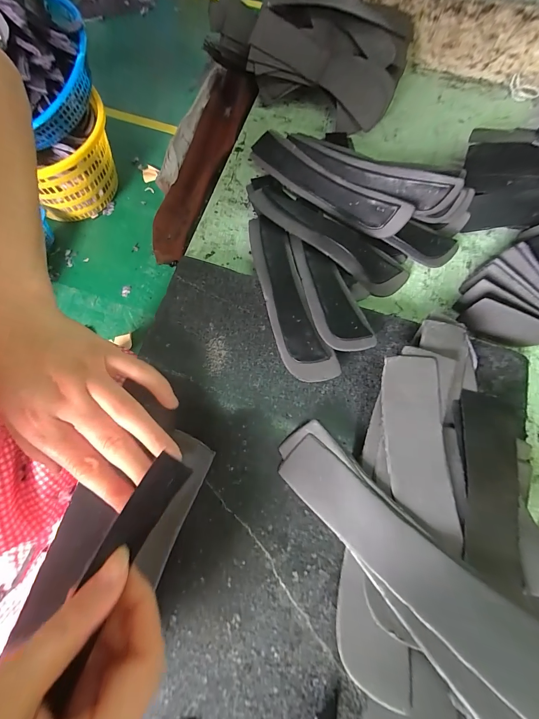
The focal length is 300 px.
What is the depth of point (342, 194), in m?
0.30
